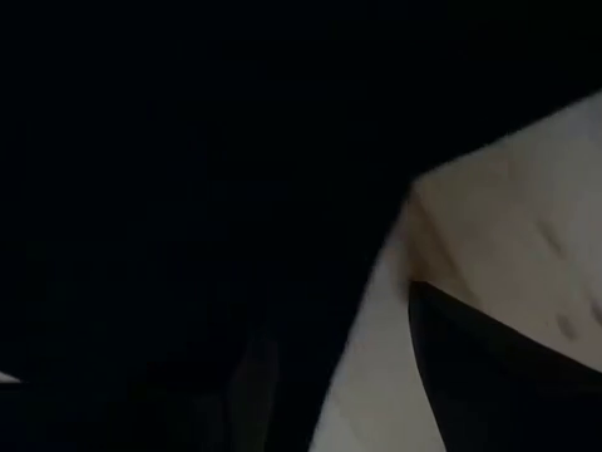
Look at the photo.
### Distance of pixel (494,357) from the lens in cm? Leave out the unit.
6.7

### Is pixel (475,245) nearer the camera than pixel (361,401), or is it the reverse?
pixel (475,245)

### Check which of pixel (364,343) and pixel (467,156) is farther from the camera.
pixel (364,343)

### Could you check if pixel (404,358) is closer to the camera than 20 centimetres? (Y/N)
Y

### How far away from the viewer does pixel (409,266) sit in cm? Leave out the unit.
10.6

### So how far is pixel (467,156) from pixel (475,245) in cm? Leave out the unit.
2.3

